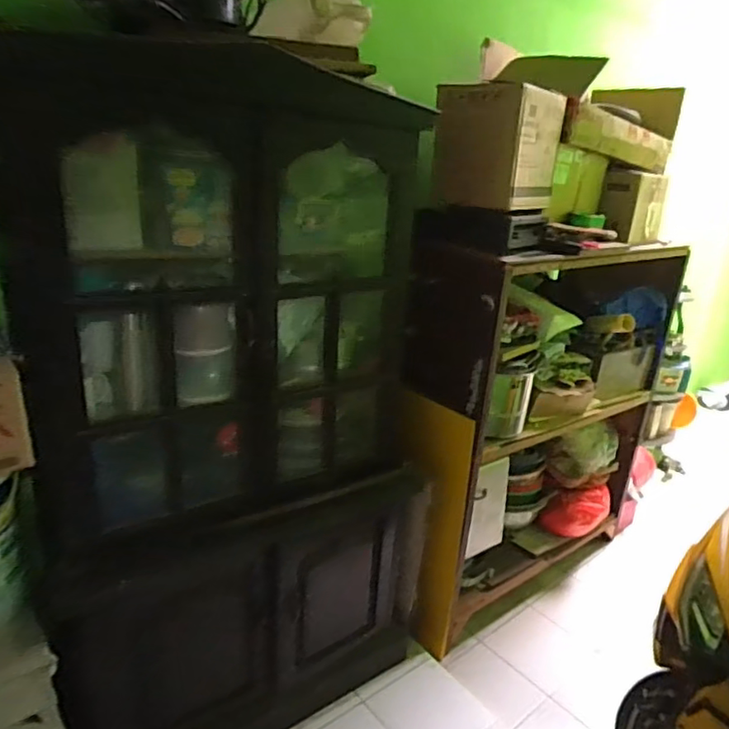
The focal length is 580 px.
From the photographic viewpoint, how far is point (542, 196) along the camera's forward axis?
177.0cm

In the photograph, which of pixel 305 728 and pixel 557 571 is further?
pixel 557 571

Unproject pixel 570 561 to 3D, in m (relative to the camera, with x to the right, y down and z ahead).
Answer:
(0.927, 0.886, 2.529)

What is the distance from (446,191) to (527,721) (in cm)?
170.1

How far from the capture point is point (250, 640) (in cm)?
169.5

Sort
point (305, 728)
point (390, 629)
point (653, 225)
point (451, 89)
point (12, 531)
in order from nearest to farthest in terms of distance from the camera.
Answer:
point (12, 531) < point (451, 89) < point (305, 728) < point (390, 629) < point (653, 225)

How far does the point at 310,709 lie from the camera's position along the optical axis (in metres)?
1.806

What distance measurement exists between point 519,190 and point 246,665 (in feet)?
5.203

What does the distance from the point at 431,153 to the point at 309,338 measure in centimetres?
62.4

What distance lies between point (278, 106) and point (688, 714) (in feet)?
6.319

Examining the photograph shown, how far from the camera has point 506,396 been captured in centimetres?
185.1

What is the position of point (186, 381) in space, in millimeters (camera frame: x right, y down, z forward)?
(-420, 42, 1409)

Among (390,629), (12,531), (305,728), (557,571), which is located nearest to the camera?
(12,531)

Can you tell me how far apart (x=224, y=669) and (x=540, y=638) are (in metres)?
1.264

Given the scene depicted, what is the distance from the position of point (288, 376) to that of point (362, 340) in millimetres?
274

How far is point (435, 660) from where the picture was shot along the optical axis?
205.1 centimetres

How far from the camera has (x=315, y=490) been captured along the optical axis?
176.9cm

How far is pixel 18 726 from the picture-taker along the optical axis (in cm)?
120.0

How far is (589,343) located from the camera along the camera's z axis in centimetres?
222.7

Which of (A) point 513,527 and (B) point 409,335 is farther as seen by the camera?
(A) point 513,527

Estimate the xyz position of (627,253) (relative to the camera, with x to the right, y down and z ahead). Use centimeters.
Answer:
(92.3, -38.9, 200.6)

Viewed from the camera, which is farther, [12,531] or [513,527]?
[513,527]

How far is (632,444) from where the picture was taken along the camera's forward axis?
2.640 metres
